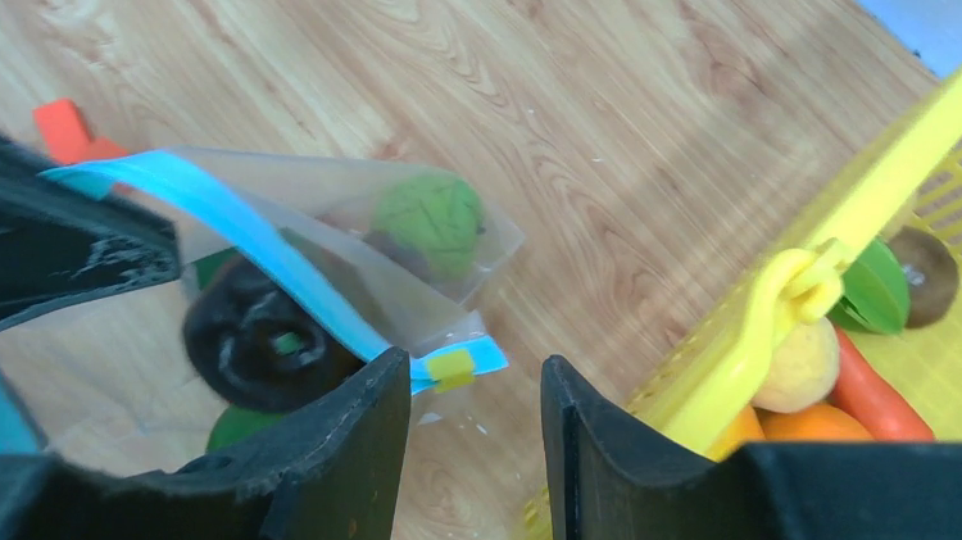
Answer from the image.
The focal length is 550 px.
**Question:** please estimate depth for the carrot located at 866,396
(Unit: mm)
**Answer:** Maybe 350 millimeters.

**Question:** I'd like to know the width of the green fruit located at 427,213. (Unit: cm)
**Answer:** I'd put it at 6.5 centimeters.

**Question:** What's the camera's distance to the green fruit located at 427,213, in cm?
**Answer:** The camera is 33.0 centimeters from the green fruit located at 427,213.

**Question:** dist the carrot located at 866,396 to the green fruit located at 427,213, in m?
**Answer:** Just about 0.301 meters.

